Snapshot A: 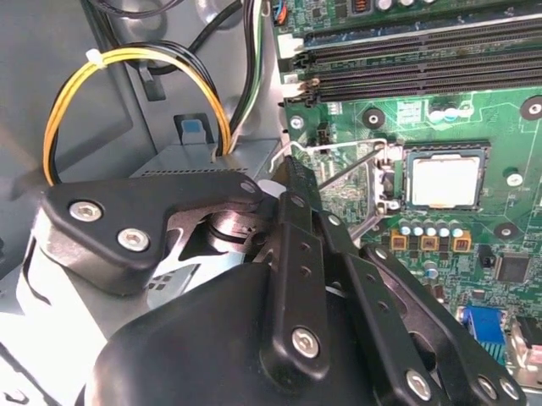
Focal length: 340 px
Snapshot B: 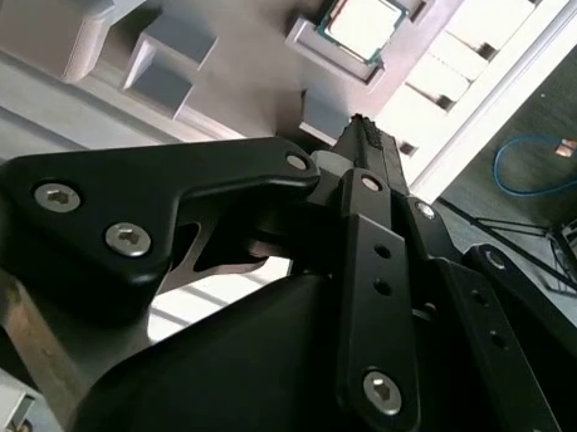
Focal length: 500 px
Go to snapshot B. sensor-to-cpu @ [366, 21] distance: 26.1 cm
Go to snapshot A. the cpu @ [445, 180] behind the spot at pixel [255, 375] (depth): 12.4 cm
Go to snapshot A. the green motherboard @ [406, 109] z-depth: 17.8 cm
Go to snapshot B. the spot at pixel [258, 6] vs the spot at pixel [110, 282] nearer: the spot at pixel [110, 282]
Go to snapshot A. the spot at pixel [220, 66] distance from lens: 20.4 cm
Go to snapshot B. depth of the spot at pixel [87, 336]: 7.6 cm
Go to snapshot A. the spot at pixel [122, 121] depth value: 22.2 cm
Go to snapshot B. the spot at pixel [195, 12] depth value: 27.9 cm
